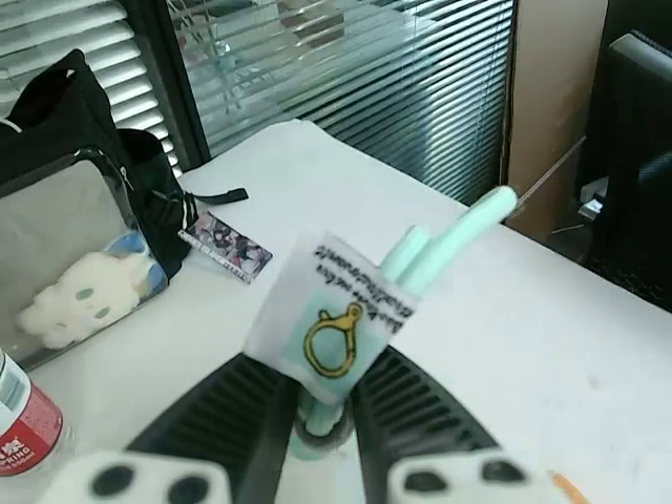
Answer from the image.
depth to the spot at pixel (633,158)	0.557 m
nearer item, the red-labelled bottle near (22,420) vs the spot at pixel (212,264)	the red-labelled bottle near (22,420)
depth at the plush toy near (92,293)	0.459 m
